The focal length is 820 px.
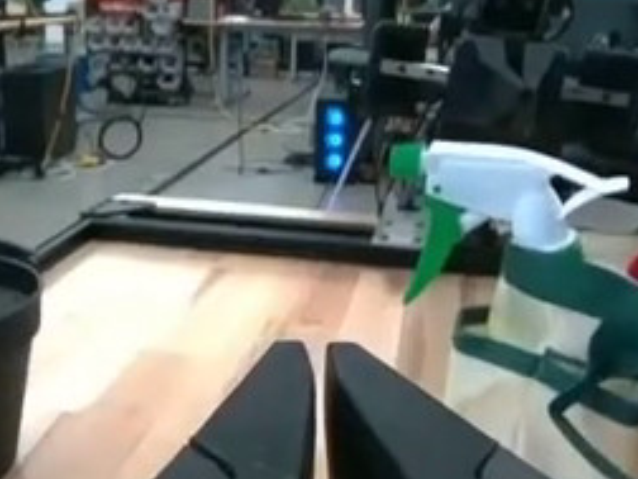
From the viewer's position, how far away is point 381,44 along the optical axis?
602 mm

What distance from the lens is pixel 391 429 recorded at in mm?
81

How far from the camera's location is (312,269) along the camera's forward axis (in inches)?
25.71

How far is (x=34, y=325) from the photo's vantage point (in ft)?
1.335

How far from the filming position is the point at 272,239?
2.224ft

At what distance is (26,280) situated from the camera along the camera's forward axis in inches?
16.35

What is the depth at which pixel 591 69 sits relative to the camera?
605mm

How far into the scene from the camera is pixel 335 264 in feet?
2.185

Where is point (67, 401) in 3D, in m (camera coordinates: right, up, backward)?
(-0.145, -0.093, -0.459)

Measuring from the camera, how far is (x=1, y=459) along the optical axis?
397 millimetres
